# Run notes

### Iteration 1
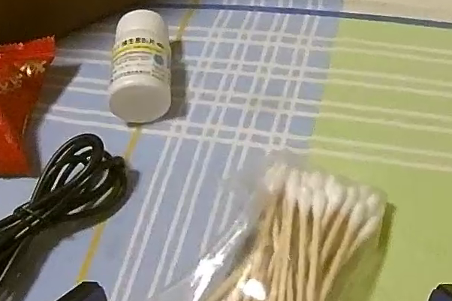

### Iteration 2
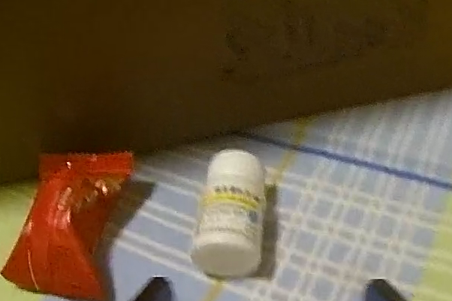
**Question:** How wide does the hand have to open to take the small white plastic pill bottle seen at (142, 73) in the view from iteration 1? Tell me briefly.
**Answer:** Close to 2.6 cm.

